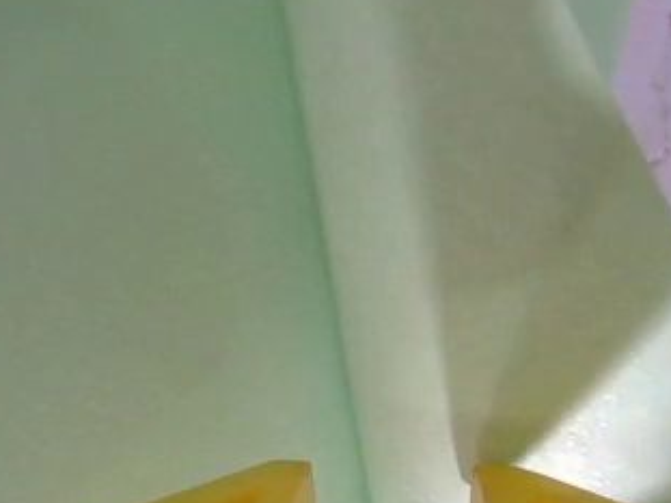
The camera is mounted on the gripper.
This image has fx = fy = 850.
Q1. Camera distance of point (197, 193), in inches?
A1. 3.4 in

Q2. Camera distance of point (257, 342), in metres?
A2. 0.099 m

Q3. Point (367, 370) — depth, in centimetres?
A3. 11.3 cm

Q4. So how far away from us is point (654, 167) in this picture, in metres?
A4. 0.143 m

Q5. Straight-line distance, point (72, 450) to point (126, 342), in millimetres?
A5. 12 mm

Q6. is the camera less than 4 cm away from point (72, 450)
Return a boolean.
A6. false

